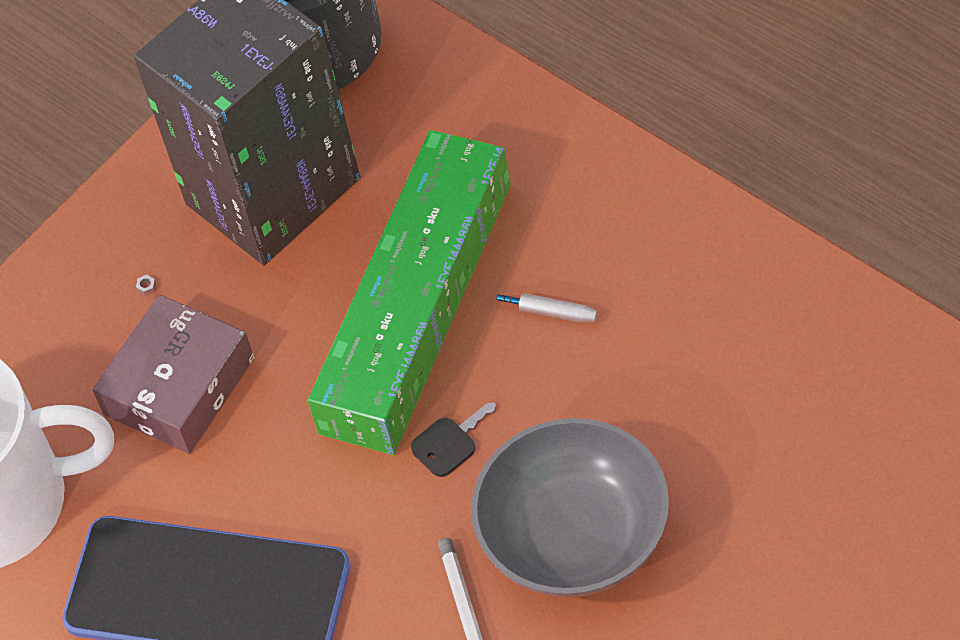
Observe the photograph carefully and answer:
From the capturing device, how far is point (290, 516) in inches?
61.39

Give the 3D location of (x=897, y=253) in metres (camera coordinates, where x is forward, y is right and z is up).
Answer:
(2.595, 0.364, 0.058)

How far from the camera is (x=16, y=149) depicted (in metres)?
2.76

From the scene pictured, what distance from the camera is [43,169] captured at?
9.009 feet

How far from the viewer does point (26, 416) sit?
1.51 metres

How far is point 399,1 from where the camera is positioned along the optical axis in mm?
1730

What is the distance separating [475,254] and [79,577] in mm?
277

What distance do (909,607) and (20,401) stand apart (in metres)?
0.46

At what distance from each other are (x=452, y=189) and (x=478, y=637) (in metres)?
0.26

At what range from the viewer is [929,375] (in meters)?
1.56

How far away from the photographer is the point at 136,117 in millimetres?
2765

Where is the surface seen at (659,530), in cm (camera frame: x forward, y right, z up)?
(149.6, 9.0, -10.6)

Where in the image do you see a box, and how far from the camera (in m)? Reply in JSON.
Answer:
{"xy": [250, 119], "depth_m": 1.548}

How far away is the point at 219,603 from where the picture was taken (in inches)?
60.16

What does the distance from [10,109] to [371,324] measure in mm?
1290
